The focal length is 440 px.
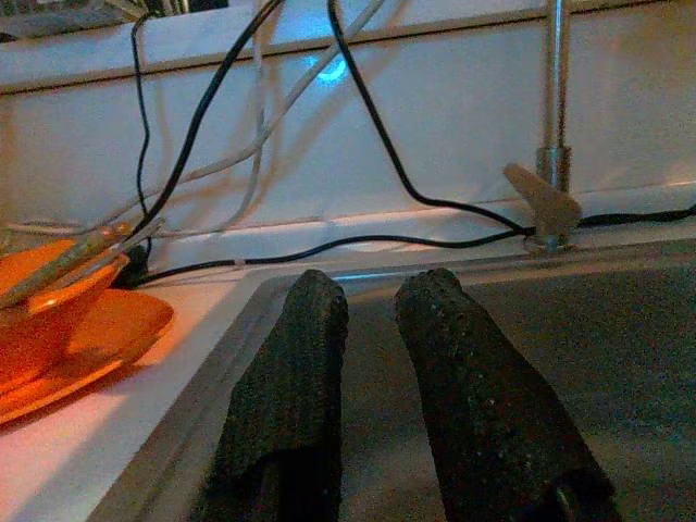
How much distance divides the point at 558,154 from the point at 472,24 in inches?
5.16

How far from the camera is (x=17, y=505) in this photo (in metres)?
0.151

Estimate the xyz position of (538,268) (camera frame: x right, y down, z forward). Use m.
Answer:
(0.151, 0.012, 0.342)

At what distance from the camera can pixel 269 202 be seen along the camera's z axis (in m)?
0.430

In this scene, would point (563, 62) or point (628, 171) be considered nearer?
point (563, 62)

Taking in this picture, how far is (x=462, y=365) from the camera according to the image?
0.069 m

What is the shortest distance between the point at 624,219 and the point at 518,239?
0.324 ft

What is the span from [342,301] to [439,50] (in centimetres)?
34.7

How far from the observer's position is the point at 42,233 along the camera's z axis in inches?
17.27

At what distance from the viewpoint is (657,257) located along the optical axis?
0.333m

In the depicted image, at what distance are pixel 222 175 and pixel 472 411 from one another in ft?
1.311

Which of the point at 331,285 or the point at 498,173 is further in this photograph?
the point at 498,173

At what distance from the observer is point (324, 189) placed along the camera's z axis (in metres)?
0.422

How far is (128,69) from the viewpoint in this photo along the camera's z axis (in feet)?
1.284

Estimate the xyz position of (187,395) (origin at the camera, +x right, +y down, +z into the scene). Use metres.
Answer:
(-0.076, 0.068, 0.210)

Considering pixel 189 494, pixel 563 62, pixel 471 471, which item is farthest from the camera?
pixel 563 62

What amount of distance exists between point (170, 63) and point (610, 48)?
0.380m

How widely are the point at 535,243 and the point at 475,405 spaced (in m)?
0.347

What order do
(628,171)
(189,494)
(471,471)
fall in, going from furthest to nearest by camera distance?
(628,171) > (189,494) > (471,471)

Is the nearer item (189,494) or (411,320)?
(411,320)

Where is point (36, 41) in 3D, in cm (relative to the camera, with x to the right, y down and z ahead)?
(-27.4, -18.7, 38.9)

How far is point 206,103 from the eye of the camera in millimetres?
342

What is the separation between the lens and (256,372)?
7.0cm
